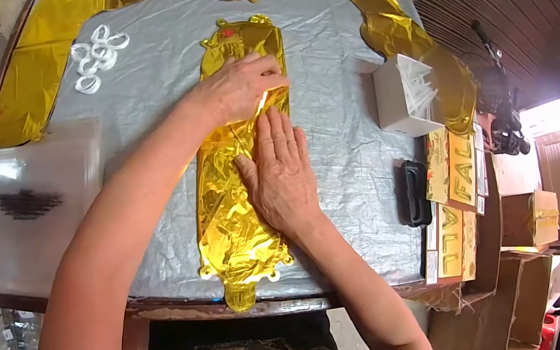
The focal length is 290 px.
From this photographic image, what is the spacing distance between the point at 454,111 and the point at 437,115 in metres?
0.084

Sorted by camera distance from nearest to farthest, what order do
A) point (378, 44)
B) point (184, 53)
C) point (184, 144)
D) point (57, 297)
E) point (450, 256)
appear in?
point (57, 297) < point (184, 144) < point (184, 53) < point (450, 256) < point (378, 44)

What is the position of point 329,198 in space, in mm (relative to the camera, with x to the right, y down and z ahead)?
(74, 34, 424)

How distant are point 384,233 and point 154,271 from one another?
1.147ft

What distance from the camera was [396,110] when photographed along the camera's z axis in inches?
19.15

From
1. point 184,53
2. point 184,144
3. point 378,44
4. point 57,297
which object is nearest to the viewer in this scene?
point 57,297

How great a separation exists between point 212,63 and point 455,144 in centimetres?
45.6

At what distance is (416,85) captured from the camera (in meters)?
0.438

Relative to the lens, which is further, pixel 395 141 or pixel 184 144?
pixel 395 141

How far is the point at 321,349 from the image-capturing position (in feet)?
0.981

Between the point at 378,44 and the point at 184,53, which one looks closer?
the point at 184,53

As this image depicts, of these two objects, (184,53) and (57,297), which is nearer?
(57,297)

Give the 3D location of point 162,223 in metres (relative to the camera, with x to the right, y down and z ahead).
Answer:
(-0.150, 0.060, 0.345)

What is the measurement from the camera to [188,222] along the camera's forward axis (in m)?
0.357

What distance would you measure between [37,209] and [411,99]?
22.43 inches

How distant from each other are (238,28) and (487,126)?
1349 mm

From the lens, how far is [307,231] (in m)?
0.347

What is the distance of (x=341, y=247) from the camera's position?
13.55 inches

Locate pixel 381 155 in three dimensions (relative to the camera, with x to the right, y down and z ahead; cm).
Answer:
(17.0, -3.5, 46.8)

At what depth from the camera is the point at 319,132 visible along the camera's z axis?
1.444 ft

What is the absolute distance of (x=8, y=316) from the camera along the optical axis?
0.598 meters

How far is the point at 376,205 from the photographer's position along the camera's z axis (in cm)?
44.7

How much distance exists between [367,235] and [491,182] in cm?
101.8
